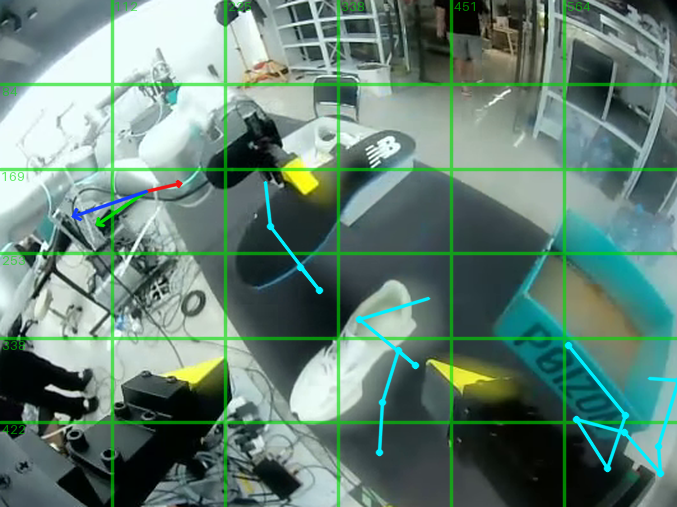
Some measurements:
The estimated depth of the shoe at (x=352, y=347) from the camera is 357 mm.
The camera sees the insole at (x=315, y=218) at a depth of 274 mm.
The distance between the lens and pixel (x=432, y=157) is 2042 mm.
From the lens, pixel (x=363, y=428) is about 399 mm away.
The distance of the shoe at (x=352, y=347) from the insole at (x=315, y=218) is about 190 mm.
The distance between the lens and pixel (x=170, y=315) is 1536 mm.
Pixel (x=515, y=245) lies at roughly 556 mm from the camera.
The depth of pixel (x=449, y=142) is 2137 mm.
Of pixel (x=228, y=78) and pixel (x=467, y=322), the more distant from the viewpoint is pixel (x=228, y=78).
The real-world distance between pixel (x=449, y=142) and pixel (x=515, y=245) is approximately 1946 mm.
